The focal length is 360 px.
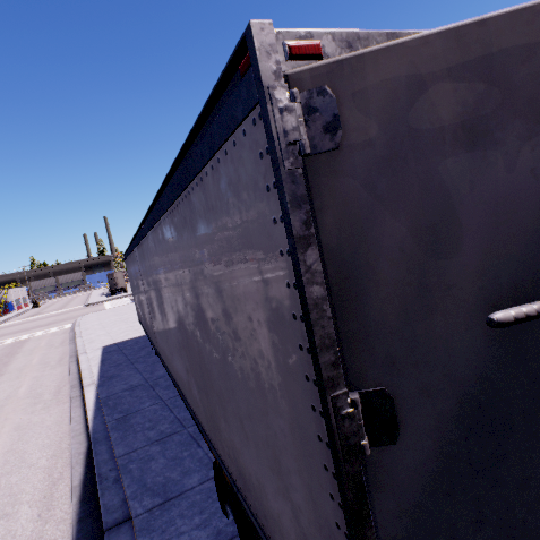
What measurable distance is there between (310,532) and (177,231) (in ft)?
7.50

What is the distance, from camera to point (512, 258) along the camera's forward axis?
1.22m

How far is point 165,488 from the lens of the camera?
4.92m

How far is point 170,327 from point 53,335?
79.9 feet

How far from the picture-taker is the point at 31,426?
8.79 meters

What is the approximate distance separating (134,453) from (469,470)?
6.09m

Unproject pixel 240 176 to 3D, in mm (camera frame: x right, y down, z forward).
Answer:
(-129, -397, 1525)

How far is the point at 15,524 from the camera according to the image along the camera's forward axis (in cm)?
511

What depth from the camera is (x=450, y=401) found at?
128 centimetres

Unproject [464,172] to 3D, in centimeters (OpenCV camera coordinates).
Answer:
(62, -31, 121)

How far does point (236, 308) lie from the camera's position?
78.9 inches

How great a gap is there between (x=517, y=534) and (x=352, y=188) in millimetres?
1326

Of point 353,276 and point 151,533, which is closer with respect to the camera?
point 353,276

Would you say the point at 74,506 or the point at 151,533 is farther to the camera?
the point at 74,506

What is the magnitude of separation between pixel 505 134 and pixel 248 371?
159cm

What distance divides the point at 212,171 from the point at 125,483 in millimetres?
5279

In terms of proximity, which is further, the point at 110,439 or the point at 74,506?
the point at 110,439

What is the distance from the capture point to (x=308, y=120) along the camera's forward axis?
121cm

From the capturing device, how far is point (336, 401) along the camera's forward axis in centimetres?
124

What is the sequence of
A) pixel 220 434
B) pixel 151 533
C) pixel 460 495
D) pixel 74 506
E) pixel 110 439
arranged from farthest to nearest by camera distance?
pixel 110 439
pixel 74 506
pixel 151 533
pixel 220 434
pixel 460 495

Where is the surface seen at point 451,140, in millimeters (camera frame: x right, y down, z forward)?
(575, -413, 1201)

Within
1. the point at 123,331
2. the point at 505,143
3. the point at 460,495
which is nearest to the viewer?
the point at 505,143

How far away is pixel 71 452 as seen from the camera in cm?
688
